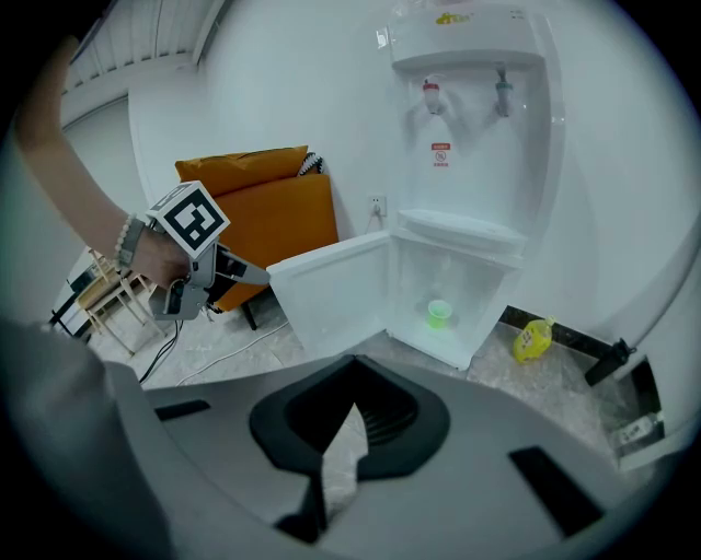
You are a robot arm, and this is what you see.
What's the straight distance from the surface at 220,307 over to the surface at 295,195 in m? Answer in JSON. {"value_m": 0.543}
What's the depth of the surface at 472,267 in this frame in m? Answer in JSON. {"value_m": 0.330}
Between the surface at 397,252 and the surface at 295,195, what's closest to the camera? Answer in JSON. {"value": "surface at 397,252"}
Taking depth into account, what's the distance between the surface at 288,208 and the surface at 472,267 in m? Answer in JSON. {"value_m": 0.667}
Tell me how far into the scene the surface at 486,160 sits, measured from the camera. (in m) Answer in JSON. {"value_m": 0.195}
Say the depth of the surface at 288,208. (in m) Answer in JSON. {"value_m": 0.624}
What's the depth to the surface at 220,307 in m? Answer in JSON. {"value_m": 0.529}
